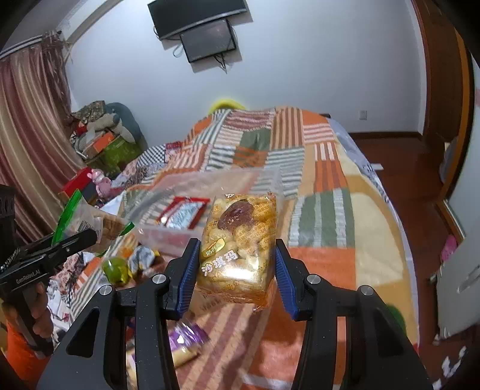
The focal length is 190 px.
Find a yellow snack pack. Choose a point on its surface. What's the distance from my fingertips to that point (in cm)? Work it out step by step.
Where the fingertips would meet: at (236, 250), depth ≈ 12.9 cm
Yellow snack pack: at (237, 251), depth ≈ 10.2 cm
Ahead = object depth - fingertip depth = 10.2 - 12.9 = -2.7 cm
Right of the fingertips ≈ 0.1 cm
Down from the fingertips ≈ -0.7 cm
Distance = √(ahead² + right² + down²) = √((-2.7)² + 0.1² + (-0.7)²) = 2.8 cm
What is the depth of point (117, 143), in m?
1.415
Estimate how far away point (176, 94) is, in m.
1.387
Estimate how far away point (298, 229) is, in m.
0.261
